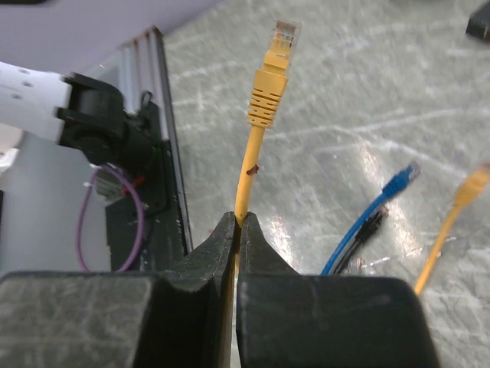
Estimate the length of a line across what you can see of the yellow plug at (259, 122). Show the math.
Actual size ≈ 1.0 cm
Endpoints: (247, 119), (271, 126)
Size in pixels = √((271 − 247)² + (126 − 119)²) = 25 px
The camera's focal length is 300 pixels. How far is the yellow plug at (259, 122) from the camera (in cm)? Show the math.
Distance from the camera = focal length × actual size ÷ size in pixels = 300 × 1.0 ÷ 25 = 12.0 cm
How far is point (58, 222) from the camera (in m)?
0.50
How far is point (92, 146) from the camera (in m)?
0.36
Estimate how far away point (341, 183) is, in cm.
33.7
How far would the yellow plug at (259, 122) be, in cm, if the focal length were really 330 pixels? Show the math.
Distance from the camera = focal length × actual size ÷ size in pixels = 330 × 1.0 ÷ 25 = 13.2 cm
